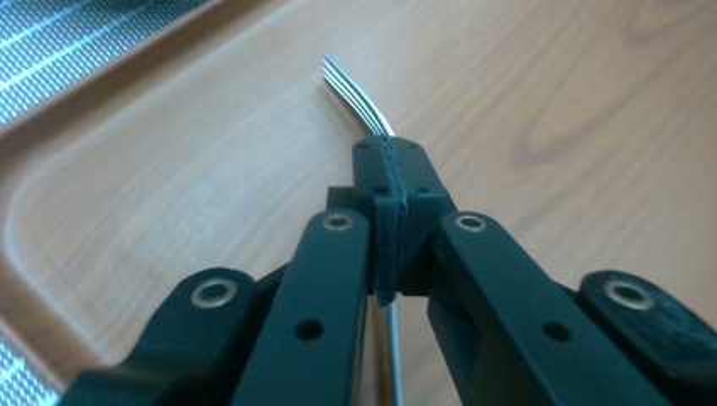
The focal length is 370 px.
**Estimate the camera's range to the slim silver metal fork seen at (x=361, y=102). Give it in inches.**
About 5.6 inches.

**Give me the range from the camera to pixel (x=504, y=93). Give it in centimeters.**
Its depth is about 16.1 centimeters.

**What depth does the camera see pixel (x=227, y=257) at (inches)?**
I'd estimate 4.9 inches.

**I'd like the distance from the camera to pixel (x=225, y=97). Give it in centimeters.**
I'd estimate 13.4 centimeters.

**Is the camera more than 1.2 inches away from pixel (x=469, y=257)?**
yes

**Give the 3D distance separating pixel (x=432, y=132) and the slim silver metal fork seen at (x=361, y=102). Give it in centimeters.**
I'd say 3.1 centimeters.

